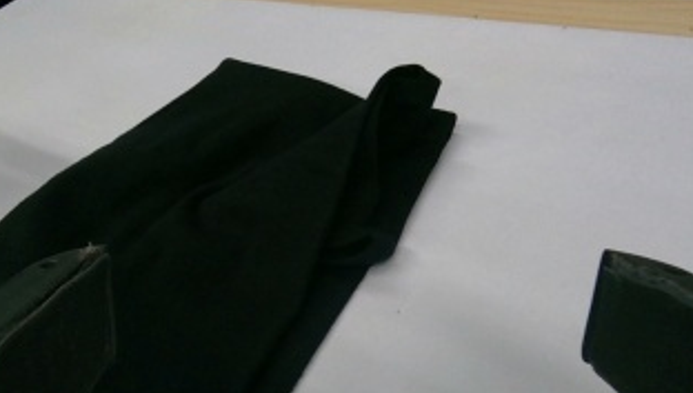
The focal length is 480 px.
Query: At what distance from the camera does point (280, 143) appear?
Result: 281 millimetres
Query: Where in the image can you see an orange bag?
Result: I can't answer that: there isn't an orange bag in the photo.
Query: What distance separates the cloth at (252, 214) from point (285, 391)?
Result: 95 millimetres
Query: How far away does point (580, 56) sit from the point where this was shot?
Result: 312 millimetres
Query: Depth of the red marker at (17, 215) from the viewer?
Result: I can't see the red marker here.
